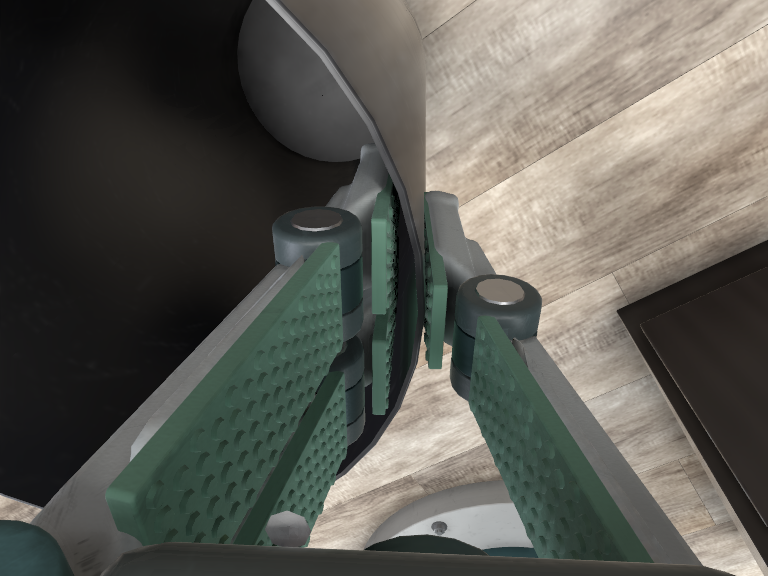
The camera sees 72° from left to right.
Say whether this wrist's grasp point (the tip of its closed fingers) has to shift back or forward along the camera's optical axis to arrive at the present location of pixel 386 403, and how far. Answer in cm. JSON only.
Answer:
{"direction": "back", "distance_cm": 2.5}

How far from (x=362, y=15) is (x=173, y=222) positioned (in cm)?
22.8

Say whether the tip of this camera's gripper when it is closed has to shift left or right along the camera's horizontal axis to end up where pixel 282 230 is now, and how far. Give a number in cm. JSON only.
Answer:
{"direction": "left", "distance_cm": 3.0}

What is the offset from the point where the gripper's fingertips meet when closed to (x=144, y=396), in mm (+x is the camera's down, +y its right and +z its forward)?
(64, -122, 75)

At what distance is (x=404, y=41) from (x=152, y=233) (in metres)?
0.197

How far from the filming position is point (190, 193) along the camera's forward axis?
402 millimetres

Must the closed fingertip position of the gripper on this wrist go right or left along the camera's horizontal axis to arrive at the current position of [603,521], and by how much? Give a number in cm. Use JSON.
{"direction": "right", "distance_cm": 2.2}

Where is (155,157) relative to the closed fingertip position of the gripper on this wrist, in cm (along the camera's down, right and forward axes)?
(-8.1, -17.3, 20.5)

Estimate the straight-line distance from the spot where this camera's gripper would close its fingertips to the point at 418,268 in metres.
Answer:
0.041

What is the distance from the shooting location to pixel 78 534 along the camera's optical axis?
5.9cm

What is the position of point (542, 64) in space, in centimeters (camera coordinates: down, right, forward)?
(-23.2, 16.4, 54.8)

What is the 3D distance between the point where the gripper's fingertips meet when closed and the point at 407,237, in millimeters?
89

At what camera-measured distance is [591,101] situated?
562mm

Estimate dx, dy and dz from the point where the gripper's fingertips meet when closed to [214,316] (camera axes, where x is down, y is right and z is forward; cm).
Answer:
(2.9, -10.9, 14.0)

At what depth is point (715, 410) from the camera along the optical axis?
479mm

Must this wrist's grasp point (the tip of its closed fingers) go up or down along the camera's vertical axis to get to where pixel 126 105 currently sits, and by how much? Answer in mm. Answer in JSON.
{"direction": "up", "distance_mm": 108}

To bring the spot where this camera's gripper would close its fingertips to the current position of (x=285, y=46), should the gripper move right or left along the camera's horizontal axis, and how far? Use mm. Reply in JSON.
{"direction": "left", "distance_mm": 110}

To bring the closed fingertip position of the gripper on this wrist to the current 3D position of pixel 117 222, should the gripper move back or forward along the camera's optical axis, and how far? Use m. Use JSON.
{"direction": "forward", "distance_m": 0.146}

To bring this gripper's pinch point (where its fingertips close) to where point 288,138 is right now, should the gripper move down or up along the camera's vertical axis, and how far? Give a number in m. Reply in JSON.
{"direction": "up", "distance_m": 0.155}

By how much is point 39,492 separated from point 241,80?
0.473 metres
